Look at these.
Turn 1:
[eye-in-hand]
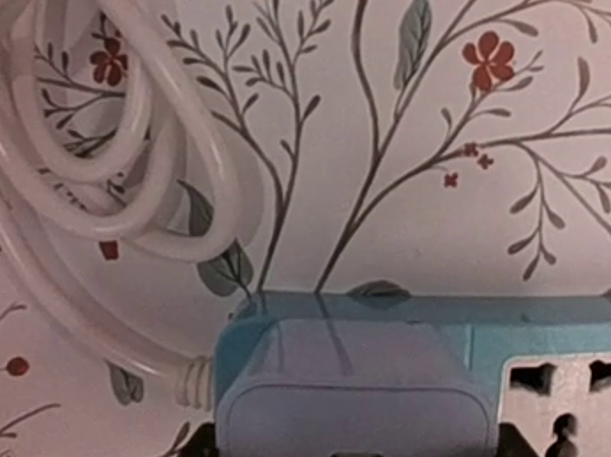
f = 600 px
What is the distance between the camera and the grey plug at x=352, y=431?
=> Its depth is about 0.086 m.
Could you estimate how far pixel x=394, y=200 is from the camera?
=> About 0.155 m.
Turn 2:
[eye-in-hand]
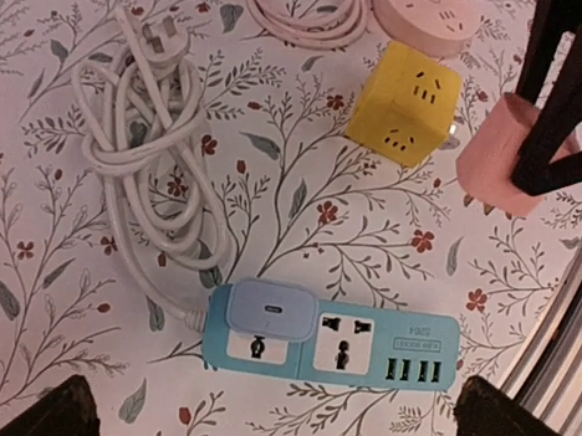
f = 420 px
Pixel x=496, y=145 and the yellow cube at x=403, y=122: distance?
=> I'd say 0.116 m.
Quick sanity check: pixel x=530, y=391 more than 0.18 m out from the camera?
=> yes
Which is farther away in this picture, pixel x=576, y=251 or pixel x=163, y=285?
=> The more distant is pixel x=576, y=251.
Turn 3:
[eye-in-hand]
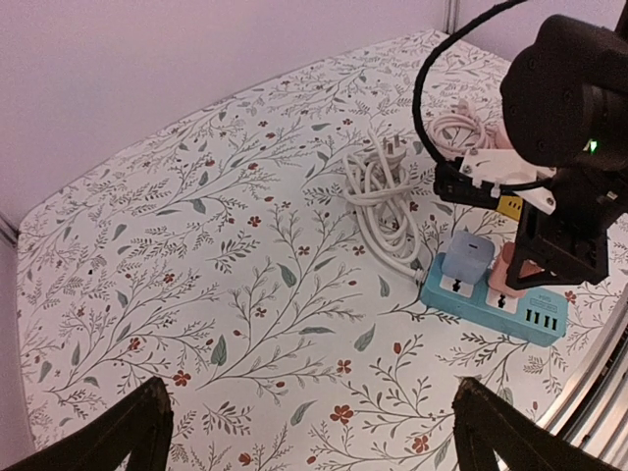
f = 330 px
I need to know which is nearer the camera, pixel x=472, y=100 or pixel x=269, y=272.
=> It looks like pixel x=269, y=272 is nearer.
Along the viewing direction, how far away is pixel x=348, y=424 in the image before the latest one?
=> 0.256 m or so.
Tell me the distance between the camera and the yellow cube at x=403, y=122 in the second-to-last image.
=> Looks like 0.261 m.
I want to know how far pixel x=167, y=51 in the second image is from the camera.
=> That's 0.256 m.
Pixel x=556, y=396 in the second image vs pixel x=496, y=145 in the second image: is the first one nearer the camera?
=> no
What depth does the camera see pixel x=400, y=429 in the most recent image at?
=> Maybe 0.255 m.
